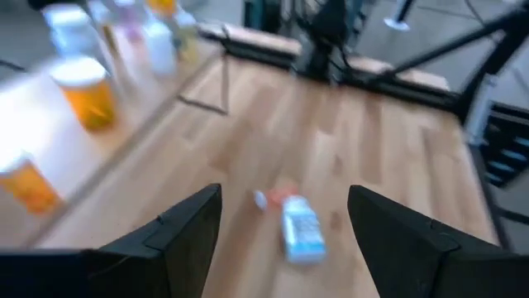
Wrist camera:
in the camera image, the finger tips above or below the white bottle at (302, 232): above
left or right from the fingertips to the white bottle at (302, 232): right
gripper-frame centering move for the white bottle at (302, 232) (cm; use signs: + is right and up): [3.7, -16.7]
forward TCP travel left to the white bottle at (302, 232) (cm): 20.2
